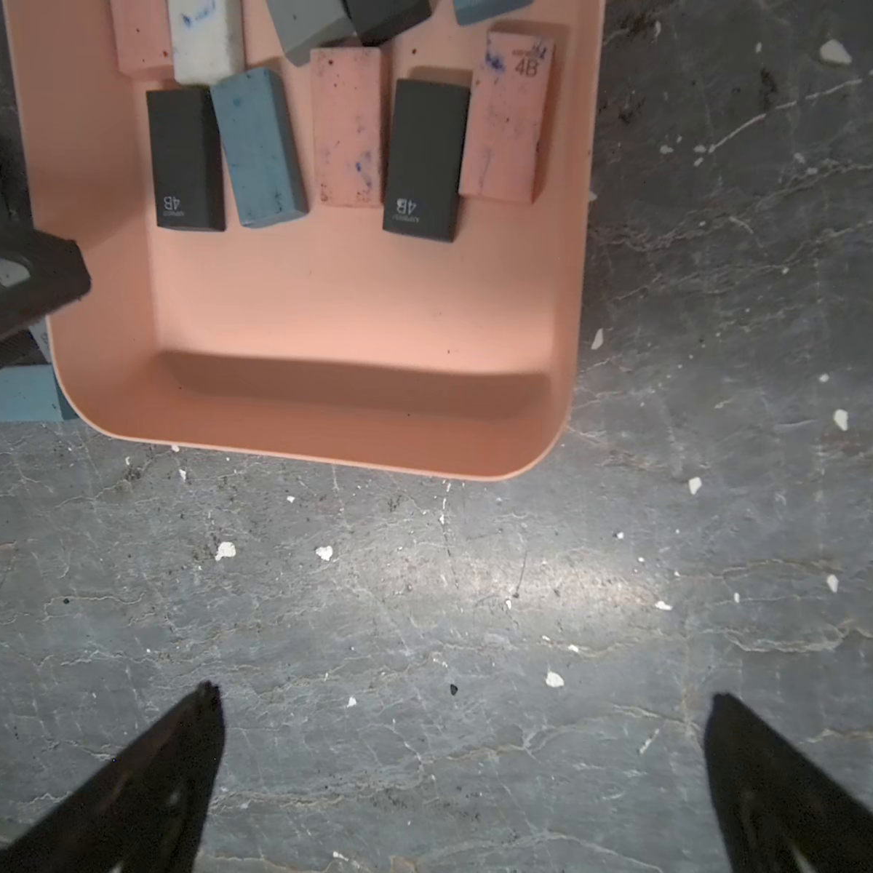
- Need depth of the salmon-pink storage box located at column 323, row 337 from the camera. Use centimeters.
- 20.0 cm
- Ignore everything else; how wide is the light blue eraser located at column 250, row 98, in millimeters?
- 27 mm
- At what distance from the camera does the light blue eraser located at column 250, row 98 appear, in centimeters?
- 17.4 cm
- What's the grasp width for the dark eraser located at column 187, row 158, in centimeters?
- 2.7 cm
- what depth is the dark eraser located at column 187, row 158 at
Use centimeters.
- 18.5 cm
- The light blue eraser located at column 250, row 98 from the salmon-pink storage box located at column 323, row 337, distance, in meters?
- 0.081 m
